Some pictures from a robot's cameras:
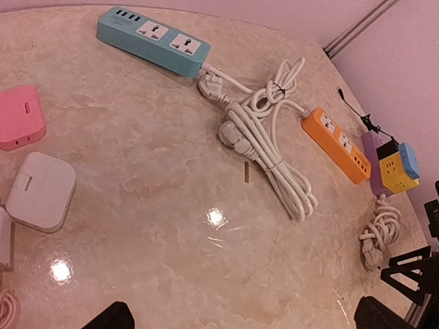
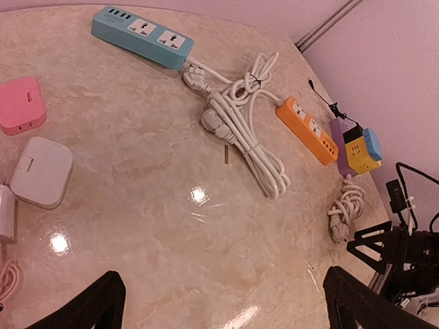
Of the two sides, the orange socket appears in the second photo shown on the right.
